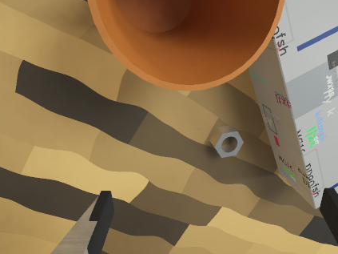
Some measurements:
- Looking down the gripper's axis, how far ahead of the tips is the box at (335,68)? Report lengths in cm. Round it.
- 9 centimeters
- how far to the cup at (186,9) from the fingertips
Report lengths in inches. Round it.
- 6 inches
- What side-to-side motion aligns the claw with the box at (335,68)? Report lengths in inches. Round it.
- Right by 4 inches
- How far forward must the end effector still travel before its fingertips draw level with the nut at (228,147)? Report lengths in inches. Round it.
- 5 inches
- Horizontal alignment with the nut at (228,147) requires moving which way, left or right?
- Right
